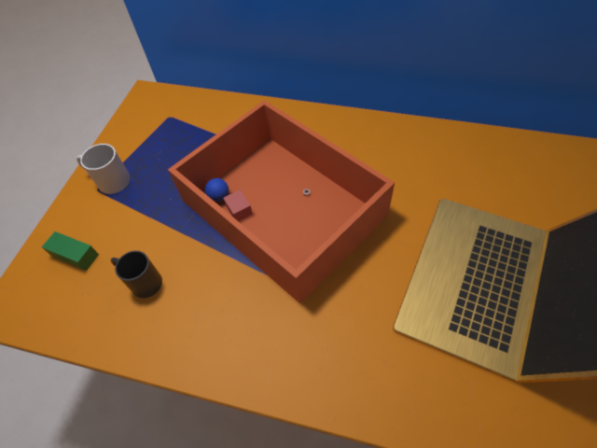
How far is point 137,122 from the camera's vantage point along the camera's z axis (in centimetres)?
123.2

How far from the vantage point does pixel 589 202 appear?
0.993 m

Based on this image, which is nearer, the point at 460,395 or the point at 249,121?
the point at 460,395

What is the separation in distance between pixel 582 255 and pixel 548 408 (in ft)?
0.935

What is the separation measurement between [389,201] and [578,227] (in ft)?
1.225

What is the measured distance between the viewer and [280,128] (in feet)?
3.554

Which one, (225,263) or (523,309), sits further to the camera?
(225,263)

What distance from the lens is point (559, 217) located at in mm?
975

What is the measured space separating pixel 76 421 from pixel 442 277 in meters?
1.235

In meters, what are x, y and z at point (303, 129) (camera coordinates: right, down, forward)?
(0.012, -0.222, 1.009)

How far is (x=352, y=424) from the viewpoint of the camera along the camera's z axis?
2.515ft

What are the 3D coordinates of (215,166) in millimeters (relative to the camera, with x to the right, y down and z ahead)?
(-205, -141, 1060)

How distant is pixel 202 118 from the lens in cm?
122.7

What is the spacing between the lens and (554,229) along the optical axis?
92.3cm

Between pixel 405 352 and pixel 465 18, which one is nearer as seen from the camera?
pixel 405 352

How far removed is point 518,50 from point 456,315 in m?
0.682

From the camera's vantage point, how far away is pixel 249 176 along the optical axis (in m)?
1.091

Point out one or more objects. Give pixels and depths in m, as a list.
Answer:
- mug (107, 175): 1.038 m
- block (238, 205): 0.999 m
- ball (216, 189): 1.010 m
